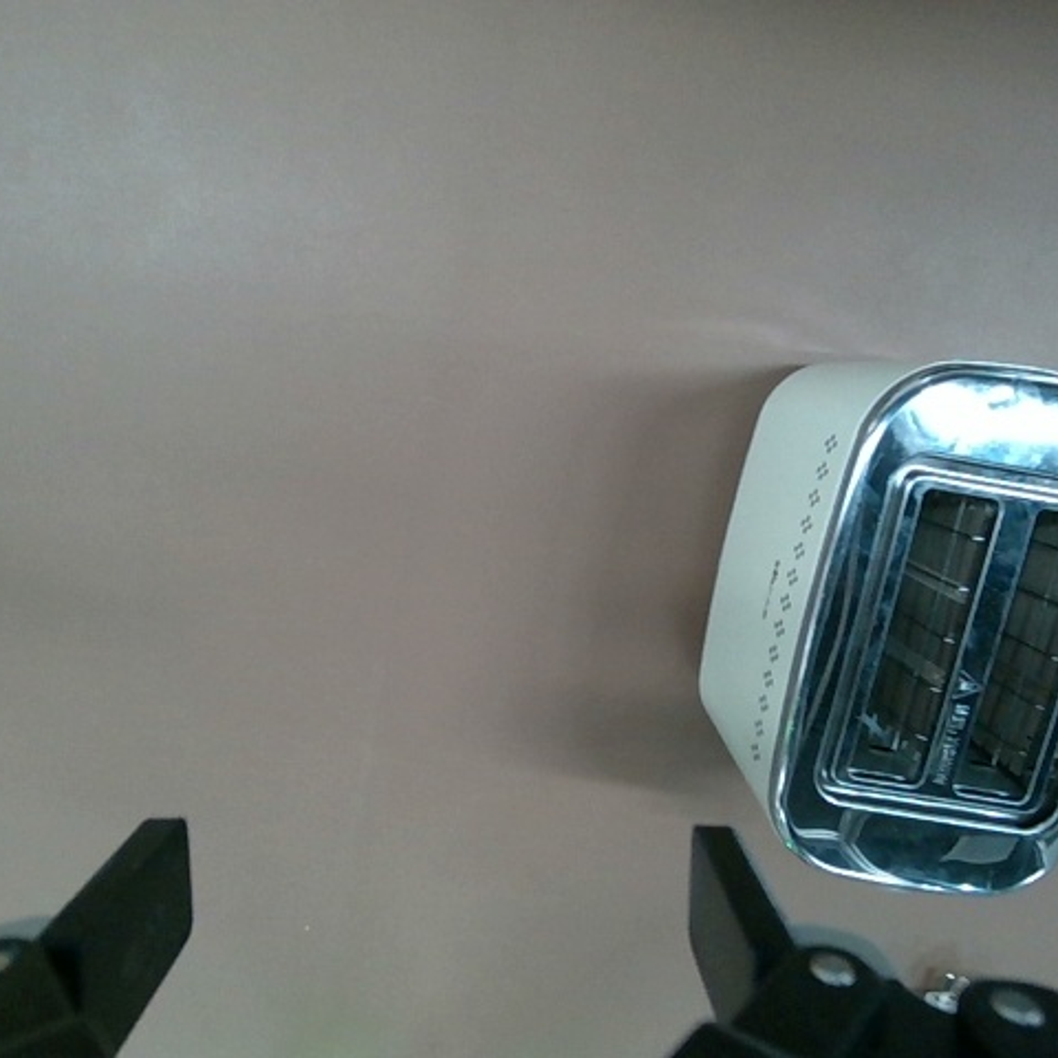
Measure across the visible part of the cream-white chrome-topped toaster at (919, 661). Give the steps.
Physical size ≈ 24.8 cm
Edges: (865, 878), (993, 365)
Size in pixels = sqrt((993 - 865)^2 + (878 - 365)^2) = 529 px
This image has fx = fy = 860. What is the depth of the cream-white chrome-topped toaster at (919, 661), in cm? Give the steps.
Distance = focal length * physical size / size in pixels = 860 * 24.8 / 529 = 40.3 cm
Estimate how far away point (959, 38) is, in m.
0.498
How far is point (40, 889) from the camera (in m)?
0.603
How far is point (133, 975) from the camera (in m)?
0.128
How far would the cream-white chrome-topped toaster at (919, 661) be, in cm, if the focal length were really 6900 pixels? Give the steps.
Distance = focal length * physical size / size in pixels = 6900 * 24.8 / 529 = 323.5 cm
